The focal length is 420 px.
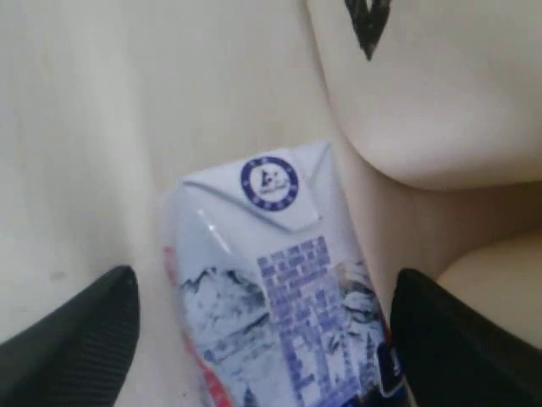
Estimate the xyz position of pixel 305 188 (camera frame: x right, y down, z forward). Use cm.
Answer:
(0.8, 0.1, 9.5)

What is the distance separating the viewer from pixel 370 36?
0.428 ft

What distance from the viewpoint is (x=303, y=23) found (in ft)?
0.52

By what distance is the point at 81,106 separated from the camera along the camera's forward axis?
0.12m

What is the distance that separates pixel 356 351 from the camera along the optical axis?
0.308 feet

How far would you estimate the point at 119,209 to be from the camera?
0.12 metres

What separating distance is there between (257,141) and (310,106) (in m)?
0.03

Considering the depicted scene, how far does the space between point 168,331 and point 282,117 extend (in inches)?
3.08

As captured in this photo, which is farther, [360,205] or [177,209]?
[360,205]

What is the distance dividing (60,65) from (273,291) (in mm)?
92

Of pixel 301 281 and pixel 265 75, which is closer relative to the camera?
pixel 301 281

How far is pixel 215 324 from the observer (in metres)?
0.08

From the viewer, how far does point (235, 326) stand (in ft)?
0.28

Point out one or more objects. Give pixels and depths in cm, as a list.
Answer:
- white-and-blue drink carton (279, 280): 8.9 cm

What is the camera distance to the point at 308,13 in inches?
6.26

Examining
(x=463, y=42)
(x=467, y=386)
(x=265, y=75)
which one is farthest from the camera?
(x=265, y=75)

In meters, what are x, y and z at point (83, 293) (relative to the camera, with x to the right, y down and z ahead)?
(-0.043, 0.025, 0.097)

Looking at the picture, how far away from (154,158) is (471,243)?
4.98 inches
